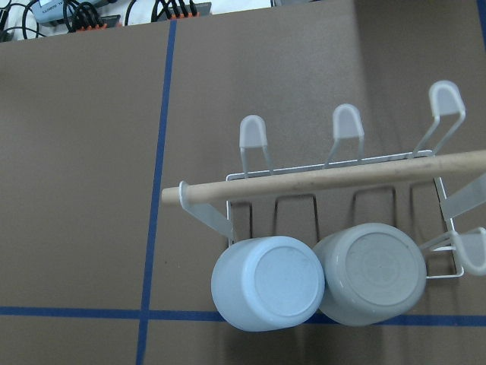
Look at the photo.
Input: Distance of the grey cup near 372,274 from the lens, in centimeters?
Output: roughly 21.3 centimeters
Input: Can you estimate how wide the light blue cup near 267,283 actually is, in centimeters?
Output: roughly 5.9 centimeters
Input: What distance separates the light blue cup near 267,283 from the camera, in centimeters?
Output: roughly 22.2 centimeters
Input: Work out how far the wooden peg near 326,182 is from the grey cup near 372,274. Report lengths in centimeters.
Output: roughly 6.2 centimeters
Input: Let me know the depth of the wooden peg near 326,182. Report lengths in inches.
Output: roughly 8.6 inches
